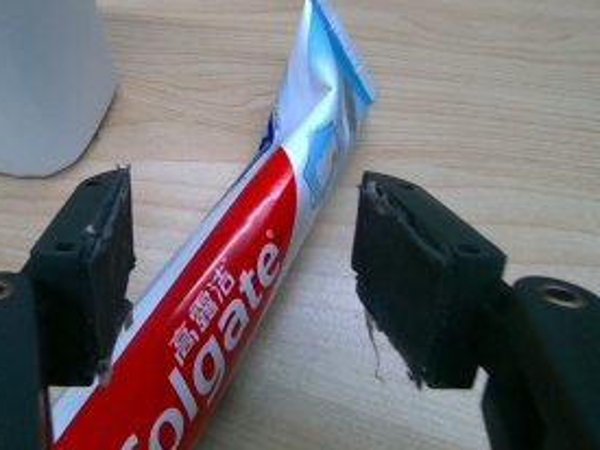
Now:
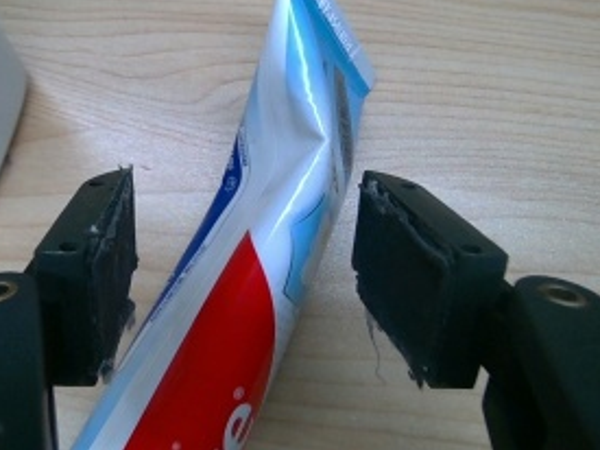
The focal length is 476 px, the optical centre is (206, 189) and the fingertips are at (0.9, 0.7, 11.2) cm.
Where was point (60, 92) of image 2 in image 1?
[138, 97]
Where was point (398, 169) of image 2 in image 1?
[393, 157]
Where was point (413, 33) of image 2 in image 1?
[406, 68]
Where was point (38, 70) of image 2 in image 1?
[124, 83]
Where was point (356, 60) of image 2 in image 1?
[360, 74]
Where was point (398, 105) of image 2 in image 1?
[394, 113]
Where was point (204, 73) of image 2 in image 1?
[246, 88]
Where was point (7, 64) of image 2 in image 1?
[105, 66]
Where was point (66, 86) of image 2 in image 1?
[144, 93]
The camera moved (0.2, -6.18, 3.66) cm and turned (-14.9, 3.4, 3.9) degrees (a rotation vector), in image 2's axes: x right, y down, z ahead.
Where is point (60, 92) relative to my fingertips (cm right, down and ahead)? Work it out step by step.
Match in image 1: (138, 97)
Lens distortion: small
With the camera's turn undone = (138, 97) rotated by (14.9, -3.4, -3.9) degrees = (90, -37)
Disparity in y = -37 - 92 = -129 px
Pixels from centre = -37 - 189 = -226 px
Depth = (focal length * move down - pixels from centre * move ahead) / disparity = (476 * (-6.18) - (-226) * 3.66) / (-129) = (-2941.68 - (-827.16)) / (-129) = -2114.52 / (-129) = 16.4 cm
Right of the camera = (x - centre x) * depth / focal length = (60 - 206) * 16.4 / 476 = -5.0 cm
Down from the camera = (y - centre y) * depth / focal length = (92 - 189) * 16.4 / 476 = -3.3 cm
From the fingertips = (right, down, depth) - fingertips = (-5.0, -3.3, 16.4) - (0.9, 0.7, 11.2) = (-5.9, -4.0, 5.2) cm
Is that point where the fingertips would close? no
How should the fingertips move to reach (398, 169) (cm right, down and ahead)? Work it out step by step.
Match in image 1: (393, 157)
Lens distortion: small
With the camera's turn undone = (393, 157) rotated by (14.9, -3.4, -3.9) degrees = (363, 17)
Disparity in y = 17 - 169 = -152 px
Pixels from centre = 17 - 189 = -172 px
Depth = (focal length * move down - pixels from centre * move ahead) / disparity = (476 * (-6.18) - (-172) * 3.66) / (-152) = (-2941.68 - (-629.52)) / (-152) = -2312.16 / (-152) = 15.2 cm
Right of the camera = (x - centre x) * depth / focal length = (398 - 206) * 15.2 / 476 = 6.1 cm
Down from the camera = (y - centre y) * depth / focal length = (169 - 189) * 15.2 / 476 = -0.6 cm
From the fingertips = (right, down, depth) - fingertips = (6.1, -0.6, 15.2) - (0.9, 0.7, 11.2) = (5.2, -1.3, 4.0) cm
Is that point where the fingertips would close? no
